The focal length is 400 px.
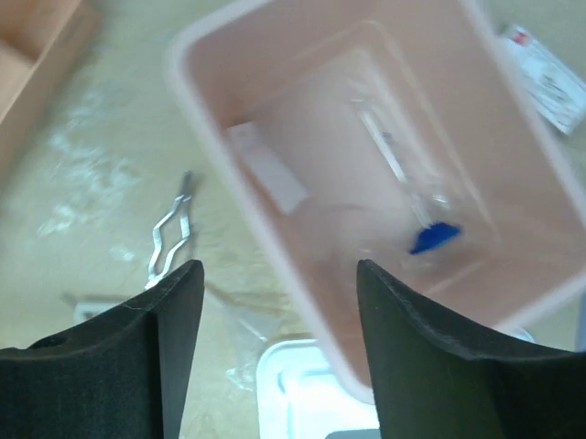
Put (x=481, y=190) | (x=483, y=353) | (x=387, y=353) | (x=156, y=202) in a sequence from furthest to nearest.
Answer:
(x=156, y=202), (x=481, y=190), (x=387, y=353), (x=483, y=353)

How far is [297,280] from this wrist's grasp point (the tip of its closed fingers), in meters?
0.118

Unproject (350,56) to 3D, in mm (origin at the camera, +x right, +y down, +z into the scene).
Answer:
(58, -167, 410)

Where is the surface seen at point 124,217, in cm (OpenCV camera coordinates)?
(-17.0, -0.2, 39.8)

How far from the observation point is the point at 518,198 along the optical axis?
1.076 ft

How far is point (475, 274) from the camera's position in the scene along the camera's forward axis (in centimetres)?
36.6

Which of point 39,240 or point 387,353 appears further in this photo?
point 39,240

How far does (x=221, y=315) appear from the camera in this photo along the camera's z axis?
403mm

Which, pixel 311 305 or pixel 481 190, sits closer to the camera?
pixel 311 305

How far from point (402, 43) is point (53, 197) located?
1.213 feet

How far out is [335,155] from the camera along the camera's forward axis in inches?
16.15

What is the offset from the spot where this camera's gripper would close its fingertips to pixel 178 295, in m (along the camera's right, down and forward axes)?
(-0.027, 0.003, -0.040)

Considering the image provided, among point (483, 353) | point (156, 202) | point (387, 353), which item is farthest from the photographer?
point (156, 202)

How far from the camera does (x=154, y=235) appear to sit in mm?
400

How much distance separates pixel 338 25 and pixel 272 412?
0.378m

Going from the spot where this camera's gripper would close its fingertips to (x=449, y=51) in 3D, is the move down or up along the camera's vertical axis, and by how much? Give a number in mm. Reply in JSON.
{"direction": "up", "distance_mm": 151}

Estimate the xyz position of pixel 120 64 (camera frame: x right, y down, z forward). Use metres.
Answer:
(-0.176, -0.158, 0.402)

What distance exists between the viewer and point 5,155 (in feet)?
1.253

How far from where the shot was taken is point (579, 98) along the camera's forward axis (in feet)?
1.312

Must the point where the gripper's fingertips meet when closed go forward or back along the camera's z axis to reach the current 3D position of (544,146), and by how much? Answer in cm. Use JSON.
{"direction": "forward", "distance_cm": 13.0}

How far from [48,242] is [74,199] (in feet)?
0.167

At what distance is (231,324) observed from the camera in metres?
0.403

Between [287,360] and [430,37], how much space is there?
12.58 inches

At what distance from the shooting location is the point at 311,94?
1.346ft

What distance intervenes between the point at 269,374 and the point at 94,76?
0.350 metres

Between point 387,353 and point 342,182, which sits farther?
point 342,182

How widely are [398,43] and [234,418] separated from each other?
402 mm
